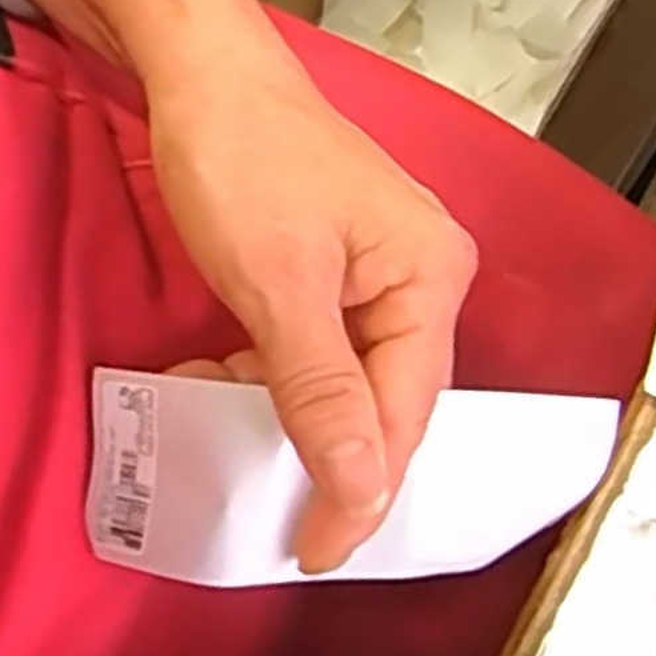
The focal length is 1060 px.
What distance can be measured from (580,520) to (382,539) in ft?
0.199

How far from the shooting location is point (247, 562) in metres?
0.267

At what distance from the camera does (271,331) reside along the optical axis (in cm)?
24.2

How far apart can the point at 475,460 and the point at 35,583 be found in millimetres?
119

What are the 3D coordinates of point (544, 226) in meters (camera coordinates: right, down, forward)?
(0.079, -0.037, 0.386)

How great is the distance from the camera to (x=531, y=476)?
0.287m

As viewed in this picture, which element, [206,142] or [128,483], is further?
[128,483]

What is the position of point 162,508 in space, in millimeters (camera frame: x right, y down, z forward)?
(-43, 47, 275)

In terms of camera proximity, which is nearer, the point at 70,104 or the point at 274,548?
the point at 274,548

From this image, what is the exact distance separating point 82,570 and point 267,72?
5.48 inches

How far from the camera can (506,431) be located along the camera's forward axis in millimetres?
283

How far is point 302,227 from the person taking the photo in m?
0.243

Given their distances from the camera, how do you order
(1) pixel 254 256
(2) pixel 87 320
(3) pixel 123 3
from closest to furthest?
(1) pixel 254 256, (3) pixel 123 3, (2) pixel 87 320

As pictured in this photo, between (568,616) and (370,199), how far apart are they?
0.128 meters

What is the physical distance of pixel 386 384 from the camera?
0.258 meters

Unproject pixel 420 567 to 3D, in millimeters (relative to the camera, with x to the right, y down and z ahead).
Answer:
(25, 65, 284)

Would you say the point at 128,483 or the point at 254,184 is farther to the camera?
the point at 128,483

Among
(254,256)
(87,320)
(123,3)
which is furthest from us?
(87,320)

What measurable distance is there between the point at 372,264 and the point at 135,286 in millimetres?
89

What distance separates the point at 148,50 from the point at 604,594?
18.7cm

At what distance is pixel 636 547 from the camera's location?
29.0cm

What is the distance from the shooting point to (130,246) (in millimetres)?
316

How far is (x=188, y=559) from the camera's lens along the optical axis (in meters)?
0.268
